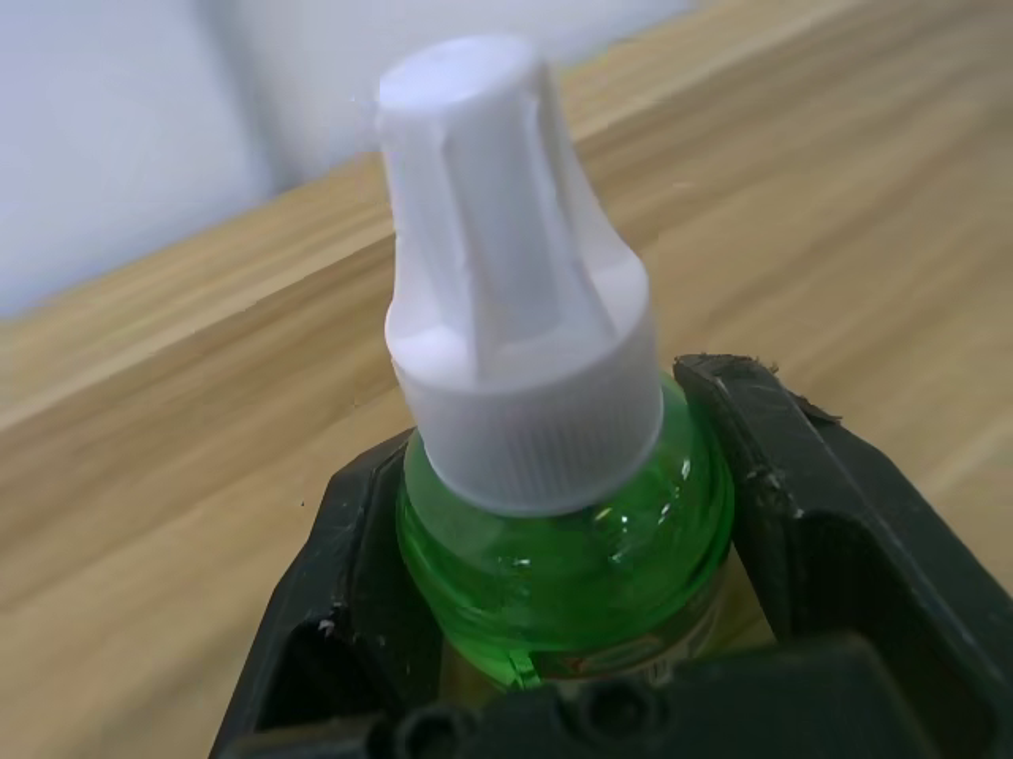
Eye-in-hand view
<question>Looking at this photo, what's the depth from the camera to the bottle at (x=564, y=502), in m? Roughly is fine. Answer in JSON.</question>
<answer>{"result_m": 0.07}</answer>
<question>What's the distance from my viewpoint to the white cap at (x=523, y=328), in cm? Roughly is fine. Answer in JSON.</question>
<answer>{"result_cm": 6}</answer>
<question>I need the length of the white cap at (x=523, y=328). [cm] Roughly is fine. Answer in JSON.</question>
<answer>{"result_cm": 5}</answer>
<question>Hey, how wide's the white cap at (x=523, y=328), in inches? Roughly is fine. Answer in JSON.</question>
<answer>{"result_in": 1}</answer>
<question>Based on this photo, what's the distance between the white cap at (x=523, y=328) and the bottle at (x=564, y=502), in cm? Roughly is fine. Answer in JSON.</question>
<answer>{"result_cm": 2}</answer>
